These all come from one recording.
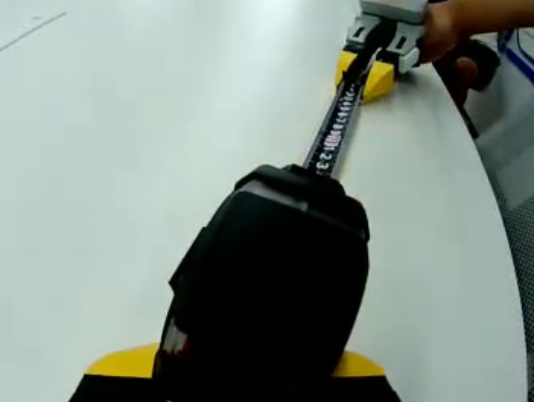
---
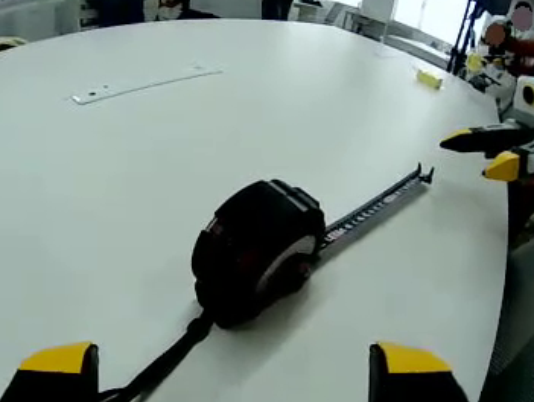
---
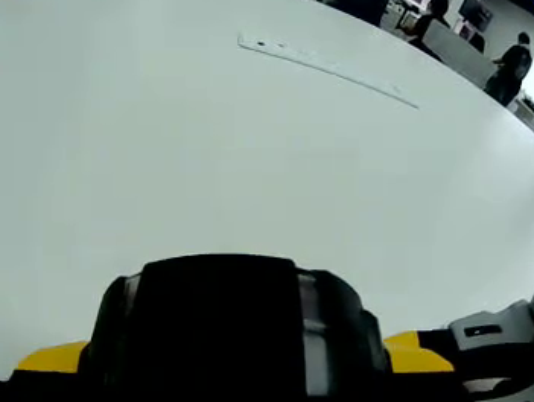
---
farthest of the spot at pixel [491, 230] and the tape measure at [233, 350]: spot at pixel [491, 230]
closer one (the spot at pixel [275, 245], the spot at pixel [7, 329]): spot at pixel [7, 329]
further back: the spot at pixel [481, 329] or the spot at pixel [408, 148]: spot at pixel [408, 148]
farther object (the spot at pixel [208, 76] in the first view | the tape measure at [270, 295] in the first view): spot at pixel [208, 76] in the first view
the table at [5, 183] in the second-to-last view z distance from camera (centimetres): 25
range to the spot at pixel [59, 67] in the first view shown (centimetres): 25
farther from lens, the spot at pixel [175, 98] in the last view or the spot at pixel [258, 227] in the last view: spot at pixel [175, 98] in the last view
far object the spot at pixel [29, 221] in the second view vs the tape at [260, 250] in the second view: spot at pixel [29, 221] in the second view
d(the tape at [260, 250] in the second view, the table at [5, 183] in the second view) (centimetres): 28
